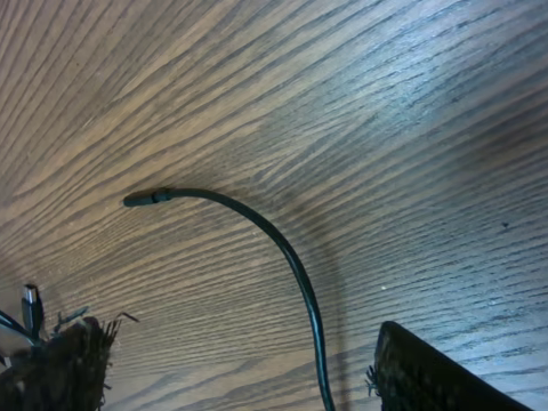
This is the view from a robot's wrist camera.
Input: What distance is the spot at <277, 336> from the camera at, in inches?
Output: About 7.7 in
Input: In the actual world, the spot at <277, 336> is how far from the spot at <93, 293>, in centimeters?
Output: About 14.4 cm
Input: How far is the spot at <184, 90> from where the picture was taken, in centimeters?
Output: About 17.5 cm
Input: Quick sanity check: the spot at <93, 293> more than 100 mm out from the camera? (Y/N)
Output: Y
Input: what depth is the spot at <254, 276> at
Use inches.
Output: About 7.5 in
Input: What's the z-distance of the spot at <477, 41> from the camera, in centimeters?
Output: About 12.5 cm
